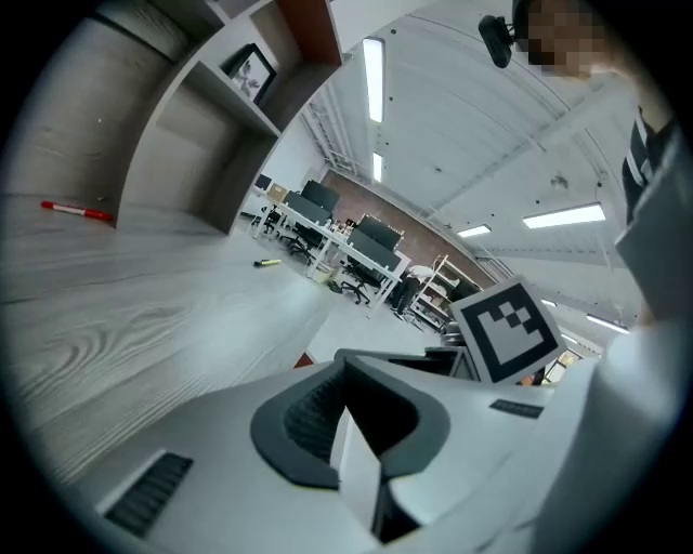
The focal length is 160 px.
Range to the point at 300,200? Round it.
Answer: ~234 cm
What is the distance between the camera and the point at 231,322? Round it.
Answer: ~16 cm
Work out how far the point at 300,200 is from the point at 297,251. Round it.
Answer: ~114 cm
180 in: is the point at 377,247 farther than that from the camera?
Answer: No
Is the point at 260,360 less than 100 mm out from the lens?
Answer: No
